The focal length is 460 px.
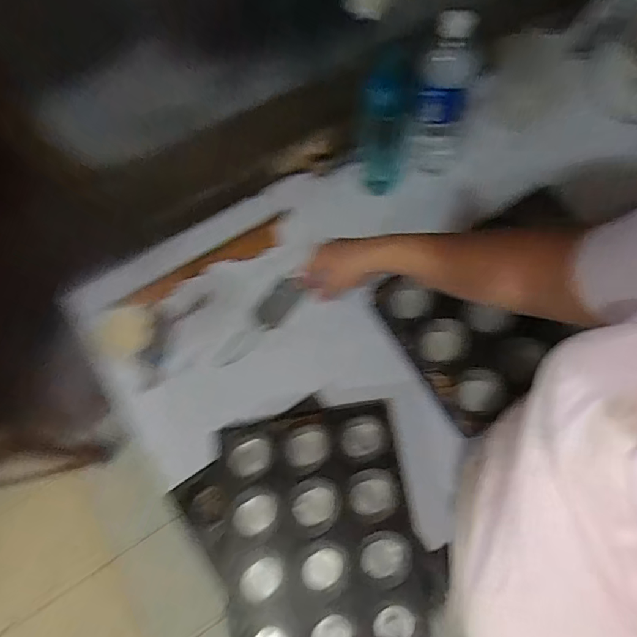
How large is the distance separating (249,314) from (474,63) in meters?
0.597

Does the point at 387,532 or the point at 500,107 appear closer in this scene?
the point at 387,532

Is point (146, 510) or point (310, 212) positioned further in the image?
point (146, 510)

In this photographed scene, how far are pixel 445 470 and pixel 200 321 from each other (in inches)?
18.31

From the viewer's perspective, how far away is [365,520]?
643mm

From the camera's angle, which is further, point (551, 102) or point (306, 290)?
point (551, 102)

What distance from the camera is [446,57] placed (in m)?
0.784

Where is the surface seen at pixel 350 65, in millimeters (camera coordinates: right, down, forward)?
(54, -412, 772)

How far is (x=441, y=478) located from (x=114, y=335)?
0.553m

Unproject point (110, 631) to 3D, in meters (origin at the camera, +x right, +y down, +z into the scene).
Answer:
(-0.608, 0.920, 1.365)

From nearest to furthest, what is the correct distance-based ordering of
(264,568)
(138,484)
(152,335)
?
(264,568) → (152,335) → (138,484)

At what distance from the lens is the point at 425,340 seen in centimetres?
69.1

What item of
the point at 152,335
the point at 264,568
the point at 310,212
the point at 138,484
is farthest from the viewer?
the point at 138,484

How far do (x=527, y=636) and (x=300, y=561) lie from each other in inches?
17.54

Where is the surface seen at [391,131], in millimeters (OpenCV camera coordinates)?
(128, -323, 809)

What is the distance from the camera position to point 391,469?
2.193ft

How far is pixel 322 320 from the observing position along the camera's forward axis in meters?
0.818

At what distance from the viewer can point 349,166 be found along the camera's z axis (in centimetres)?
88.6

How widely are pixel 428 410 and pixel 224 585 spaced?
0.373m

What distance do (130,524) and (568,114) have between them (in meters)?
1.535

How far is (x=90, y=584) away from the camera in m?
1.401

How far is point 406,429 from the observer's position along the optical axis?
2.253ft

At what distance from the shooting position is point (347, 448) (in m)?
0.676
